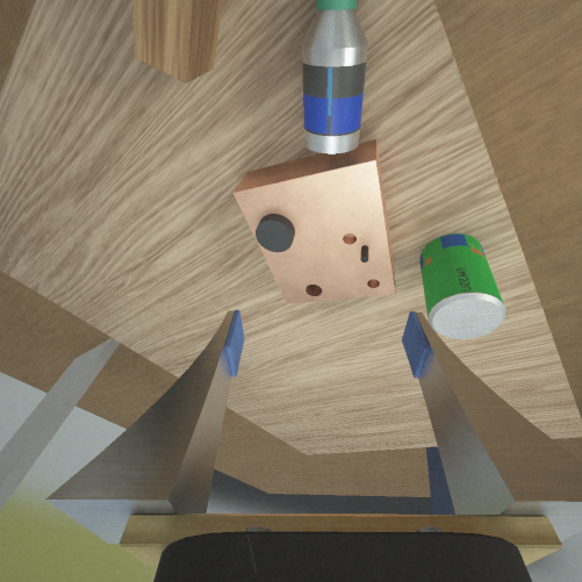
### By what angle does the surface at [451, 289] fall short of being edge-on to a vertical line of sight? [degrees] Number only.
1

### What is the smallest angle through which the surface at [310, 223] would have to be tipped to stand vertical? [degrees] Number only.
90

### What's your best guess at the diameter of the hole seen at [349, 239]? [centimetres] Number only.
1.5

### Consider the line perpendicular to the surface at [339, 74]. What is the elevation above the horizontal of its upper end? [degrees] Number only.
74

